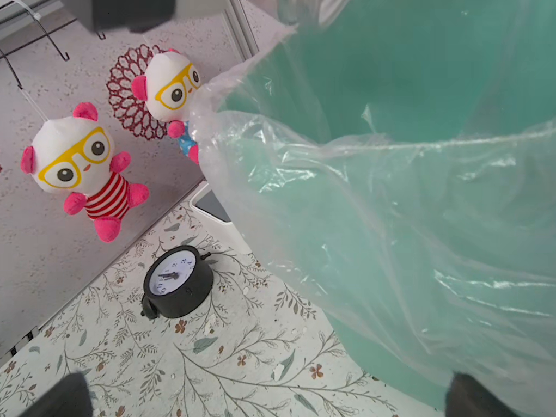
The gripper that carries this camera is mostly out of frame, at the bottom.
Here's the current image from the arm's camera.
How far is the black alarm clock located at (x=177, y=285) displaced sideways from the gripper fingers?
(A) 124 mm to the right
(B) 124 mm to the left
B
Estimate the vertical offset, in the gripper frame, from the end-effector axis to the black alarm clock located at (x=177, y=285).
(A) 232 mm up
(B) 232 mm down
B
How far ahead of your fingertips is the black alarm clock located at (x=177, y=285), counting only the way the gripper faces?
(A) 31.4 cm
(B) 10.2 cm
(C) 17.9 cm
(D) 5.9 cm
A
